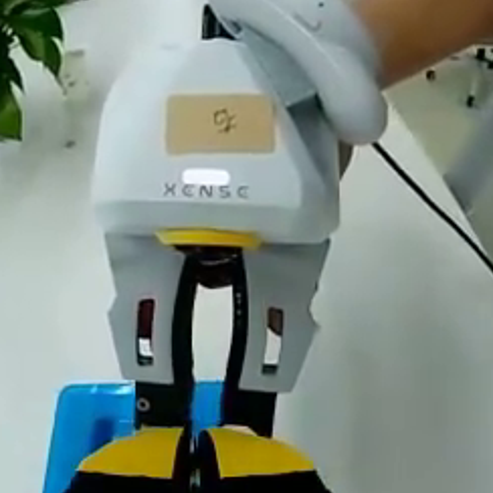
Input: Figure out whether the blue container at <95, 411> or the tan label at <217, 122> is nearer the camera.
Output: The tan label.
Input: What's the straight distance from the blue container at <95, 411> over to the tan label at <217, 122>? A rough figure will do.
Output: Approximately 26 cm.
